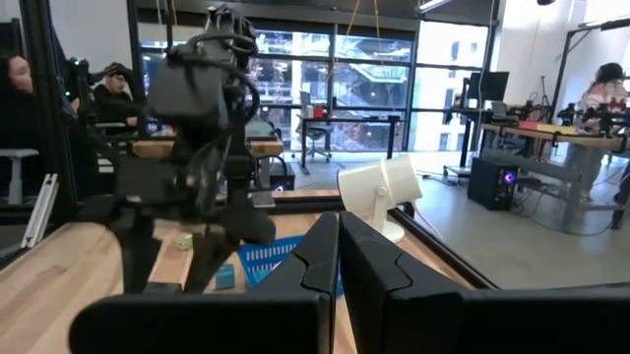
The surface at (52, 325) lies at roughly thirty-eight centimetres from the camera.
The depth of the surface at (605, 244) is two hundred fifty-three centimetres.
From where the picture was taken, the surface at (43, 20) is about fifty-nine centimetres away.
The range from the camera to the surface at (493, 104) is three hundred fifty-one centimetres.
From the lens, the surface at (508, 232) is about two hundred sixty-eight centimetres away.
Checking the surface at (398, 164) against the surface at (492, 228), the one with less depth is the surface at (398, 164).
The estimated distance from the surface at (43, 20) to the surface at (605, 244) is three hundred fifty-four centimetres.
